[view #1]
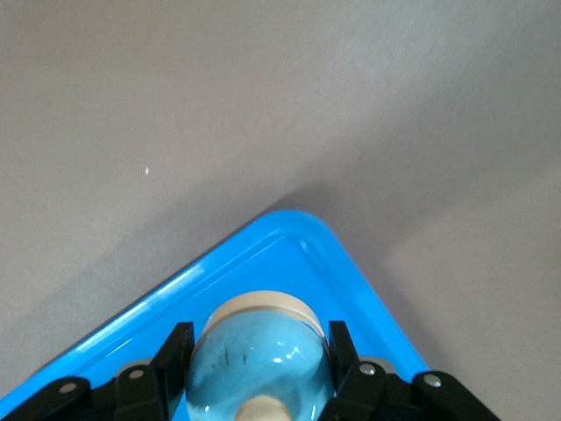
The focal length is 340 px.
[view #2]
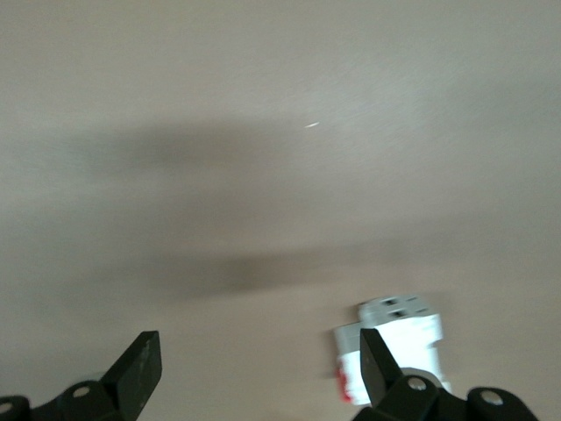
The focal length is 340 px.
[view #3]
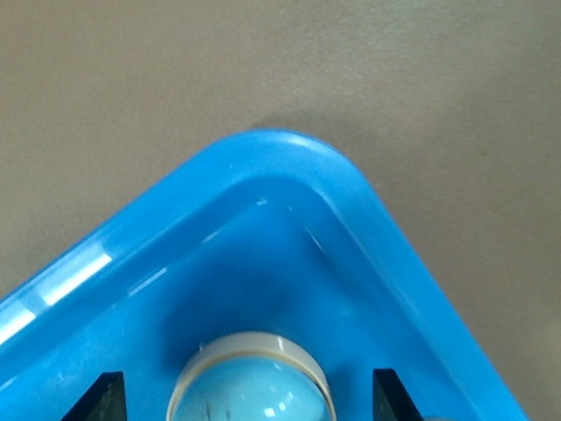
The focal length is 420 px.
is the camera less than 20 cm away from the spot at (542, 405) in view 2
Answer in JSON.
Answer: {"value": false}
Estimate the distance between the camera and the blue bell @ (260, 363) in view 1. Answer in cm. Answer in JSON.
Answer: {"value_cm": 12}
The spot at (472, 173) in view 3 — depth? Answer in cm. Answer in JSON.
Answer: {"value_cm": 16}
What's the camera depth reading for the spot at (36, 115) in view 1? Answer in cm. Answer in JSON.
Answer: {"value_cm": 25}
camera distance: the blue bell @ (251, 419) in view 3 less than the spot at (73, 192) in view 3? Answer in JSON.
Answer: {"value": true}
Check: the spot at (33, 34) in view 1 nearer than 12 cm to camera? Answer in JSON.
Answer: {"value": false}
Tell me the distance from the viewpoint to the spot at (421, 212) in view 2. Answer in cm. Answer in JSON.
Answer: {"value_cm": 25}
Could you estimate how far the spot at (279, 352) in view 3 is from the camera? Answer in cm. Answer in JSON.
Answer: {"value_cm": 15}
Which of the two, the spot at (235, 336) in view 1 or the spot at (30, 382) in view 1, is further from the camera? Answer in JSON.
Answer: {"value": "spot at (30, 382) in view 1"}
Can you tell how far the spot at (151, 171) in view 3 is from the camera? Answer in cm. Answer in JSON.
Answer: {"value_cm": 15}
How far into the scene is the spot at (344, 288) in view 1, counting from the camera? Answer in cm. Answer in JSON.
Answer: {"value_cm": 24}
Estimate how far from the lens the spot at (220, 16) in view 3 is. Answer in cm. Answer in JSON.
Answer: {"value_cm": 15}
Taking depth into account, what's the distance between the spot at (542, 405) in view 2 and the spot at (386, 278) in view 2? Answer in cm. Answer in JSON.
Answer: {"value_cm": 18}
